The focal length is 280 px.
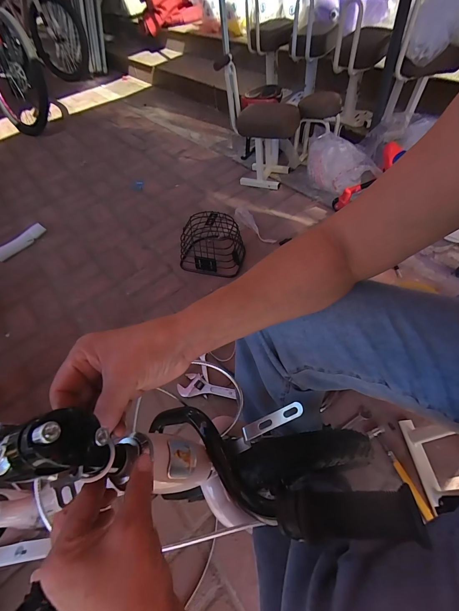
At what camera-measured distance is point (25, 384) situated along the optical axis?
86.7 centimetres

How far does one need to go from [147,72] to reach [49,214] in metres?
1.688

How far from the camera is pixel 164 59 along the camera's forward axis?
2.022m

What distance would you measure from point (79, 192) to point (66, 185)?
10.7 centimetres

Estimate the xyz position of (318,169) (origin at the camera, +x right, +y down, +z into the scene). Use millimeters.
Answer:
(369, -567, 1151)

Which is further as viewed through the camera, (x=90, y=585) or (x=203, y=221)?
(x=203, y=221)

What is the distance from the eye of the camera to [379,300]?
1.151 ft

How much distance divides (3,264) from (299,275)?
53.31 inches

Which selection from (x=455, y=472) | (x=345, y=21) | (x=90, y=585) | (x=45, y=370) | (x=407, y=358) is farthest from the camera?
(x=345, y=21)

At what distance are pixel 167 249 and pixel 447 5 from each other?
118.2 centimetres

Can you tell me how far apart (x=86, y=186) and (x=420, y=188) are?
62.23 inches

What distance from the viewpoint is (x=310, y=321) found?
13.19 inches

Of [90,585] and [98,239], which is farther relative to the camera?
[98,239]

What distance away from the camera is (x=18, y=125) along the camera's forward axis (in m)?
1.859

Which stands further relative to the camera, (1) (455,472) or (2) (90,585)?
(1) (455,472)

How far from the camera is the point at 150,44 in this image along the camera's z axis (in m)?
2.090

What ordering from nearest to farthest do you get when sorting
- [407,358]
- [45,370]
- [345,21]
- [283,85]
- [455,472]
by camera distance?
1. [407,358]
2. [455,472]
3. [45,370]
4. [345,21]
5. [283,85]

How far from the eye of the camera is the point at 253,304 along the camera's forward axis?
275mm

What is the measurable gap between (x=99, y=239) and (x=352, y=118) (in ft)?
4.169

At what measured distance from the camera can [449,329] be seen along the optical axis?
13.82 inches

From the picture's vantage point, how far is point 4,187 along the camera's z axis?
149.1 centimetres

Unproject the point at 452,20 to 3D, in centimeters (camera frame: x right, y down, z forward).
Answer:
(70.8, -90.6, 87.8)

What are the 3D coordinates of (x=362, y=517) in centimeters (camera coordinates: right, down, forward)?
(11.0, 17.5, 22.8)
